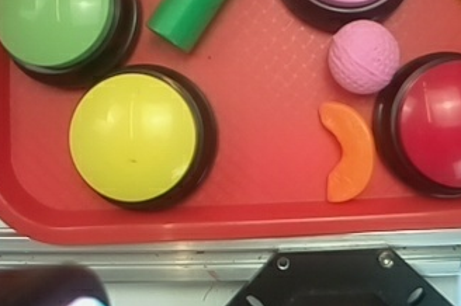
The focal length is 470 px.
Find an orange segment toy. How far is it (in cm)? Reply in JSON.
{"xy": [350, 153], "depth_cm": 27.9}
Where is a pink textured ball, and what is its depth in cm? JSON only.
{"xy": [361, 55], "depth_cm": 26.0}
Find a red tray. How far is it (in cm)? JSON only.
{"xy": [276, 205], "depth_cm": 28.5}
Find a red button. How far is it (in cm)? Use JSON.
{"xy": [456, 117], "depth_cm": 25.5}
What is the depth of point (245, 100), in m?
0.288
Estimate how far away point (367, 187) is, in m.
0.287
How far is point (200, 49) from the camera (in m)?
0.290
